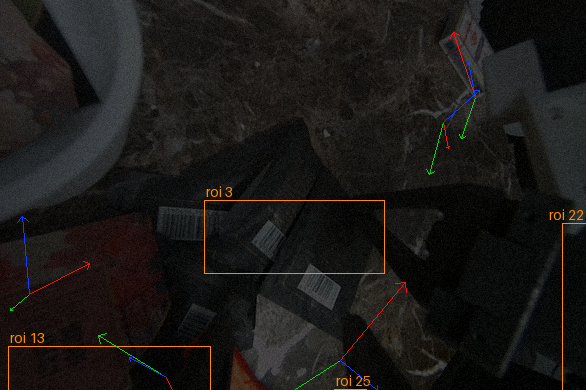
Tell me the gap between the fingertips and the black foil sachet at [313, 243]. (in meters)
0.071
